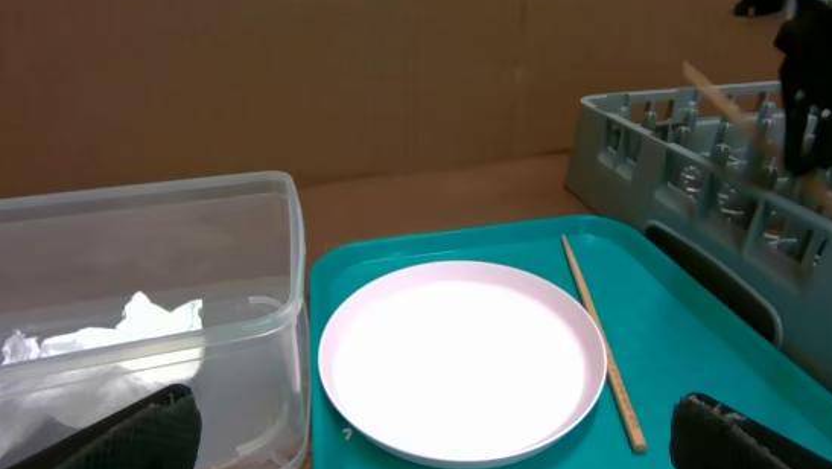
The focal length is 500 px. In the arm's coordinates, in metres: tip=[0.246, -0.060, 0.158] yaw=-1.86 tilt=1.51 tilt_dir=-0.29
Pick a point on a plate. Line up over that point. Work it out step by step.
Plate: at (460, 361)
Where the gripper would land: below the picture
Offset right in the picture ≈ 0.016 m
Offset up in the picture ≈ 0.184 m
Picture right, in the arm's axes = (cos(yaw), sin(yaw)) = (cos(-1.86), sin(-1.86)) = (-0.285, -0.958)
Picture up, in the arm's axes = (-sin(yaw), cos(yaw)) = (0.958, -0.285)
Move = offset right * picture right + offset up * picture up = 0.016 * (-0.285, -0.958) + 0.184 * (0.958, -0.285) = (0.172, -0.068) m
New position = tip + move = (0.246, -0.060) + (0.172, -0.068) = (0.418, -0.128) m
Distance to move = sqrt(0.172^2 + (-0.068)^2) = 0.185 m
Already lined up (within 0.02 m)? 0.185 >= 0.02, so no
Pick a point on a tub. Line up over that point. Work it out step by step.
Tub: at (133, 267)
Where the gripper would land: below the picture
Offset right in the picture ≈ -0.226 m
Offset up in the picture ≈ 0.241 m
Picture right, in the arm's axes = (cos(yaw), sin(yaw)) = (cos(-1.86), sin(-1.86)) = (-0.285, -0.958)
Picture up, in the arm's axes = (-sin(yaw), cos(yaw)) = (0.958, -0.285)
Move = offset right * picture right + offset up * picture up = -0.226 * (-0.285, -0.958) + 0.241 * (0.958, -0.285) = (0.295, 0.148) m
New position = tip + move = (0.246, -0.060) + (0.295, 0.148) = (0.541, 0.088) m
Distance to move = sqrt(0.295^2 + 0.148^2) = 0.330 m
Already lined up (within 0.02 m)? 0.330 >= 0.02, so no
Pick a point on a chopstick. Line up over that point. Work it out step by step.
Chopstick: at (615, 376)
Where the gripper would land: below the picture
Offset right in the picture ≈ 0.118 m
Offset up in the picture ≈ 0.172 m
Picture right, in the arm's axes = (cos(yaw), sin(yaw)) = (cos(-1.86), sin(-1.86)) = (-0.285, -0.958)
Picture up, in the arm's axes = (-sin(yaw), cos(yaw)) = (0.958, -0.285)
Move = offset right * picture right + offset up * picture up = 0.118 * (-0.285, -0.958) + 0.172 * (0.958, -0.285) = (0.131, -0.162) m
New position = tip + move = (0.246, -0.060) + (0.131, -0.162) = (0.377, -0.222) m
Distance to move = sqrt(0.131^2 + (-0.162)^2) = 0.208 m
Already lined up (within 0.02 m)? 0.208 >= 0.02, so no
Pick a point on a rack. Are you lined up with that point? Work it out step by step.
Rack: at (680, 160)
Where the gripper would land: below the picture
Offset right in the picture ≈ 0.207 m
Offset up in the picture ≈ 0.333 m
Picture right, in the arm's axes = (cos(yaw), sin(yaw)) = (cos(-1.86), sin(-1.86)) = (-0.285, -0.958)
Picture up, in the arm's axes = (-sin(yaw), cos(yaw)) = (0.958, -0.285)
Move = offset right * picture right + offset up * picture up = 0.207 * (-0.285, -0.958) + 0.333 * (0.958, -0.285) = (0.260, -0.293) m
New position = tip + move = (0.246, -0.060) + (0.260, -0.293) = (0.506, -0.353) m
Distance to move = sqrt(0.260^2 + (-0.293)^2) = 0.392 m
Lined up (within 0.02 m)? 0.392 >= 0.02, so no
